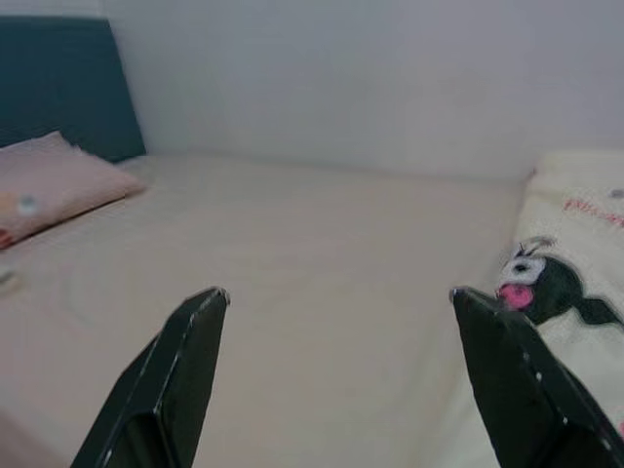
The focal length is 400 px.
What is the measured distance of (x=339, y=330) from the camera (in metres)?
0.539

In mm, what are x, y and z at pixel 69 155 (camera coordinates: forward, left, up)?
(1092, 677, 215)

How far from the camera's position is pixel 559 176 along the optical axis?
827mm

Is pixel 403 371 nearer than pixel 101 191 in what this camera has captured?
Yes

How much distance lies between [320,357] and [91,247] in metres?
0.636

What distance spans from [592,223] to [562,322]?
24.8 cm

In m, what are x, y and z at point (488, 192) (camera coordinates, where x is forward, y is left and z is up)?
(0.898, -0.392, 0.093)

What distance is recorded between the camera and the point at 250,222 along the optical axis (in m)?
0.878

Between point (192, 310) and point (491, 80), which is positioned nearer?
point (192, 310)

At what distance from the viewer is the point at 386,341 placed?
0.509 meters

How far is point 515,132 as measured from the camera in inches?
34.21

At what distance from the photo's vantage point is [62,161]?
1.052m

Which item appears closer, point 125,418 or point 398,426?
point 125,418

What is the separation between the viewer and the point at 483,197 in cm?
87.4

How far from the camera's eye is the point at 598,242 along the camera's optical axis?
56.1 centimetres

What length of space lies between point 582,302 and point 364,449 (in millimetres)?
307

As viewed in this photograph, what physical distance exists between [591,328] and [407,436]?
24.0cm
